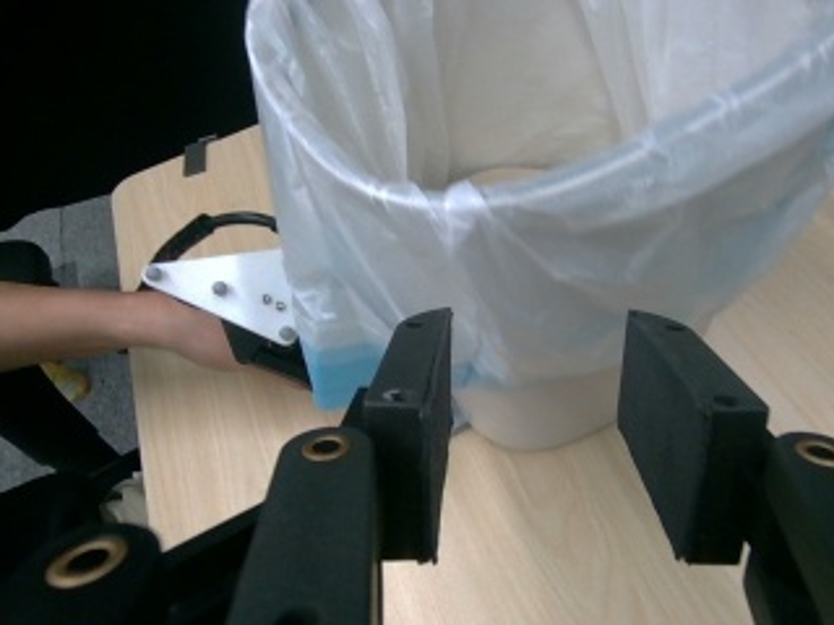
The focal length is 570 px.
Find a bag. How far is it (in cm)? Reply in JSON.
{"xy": [540, 240], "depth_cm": 15.4}
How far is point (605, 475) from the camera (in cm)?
34.3
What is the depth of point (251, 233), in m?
0.491
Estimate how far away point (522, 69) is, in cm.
32.8
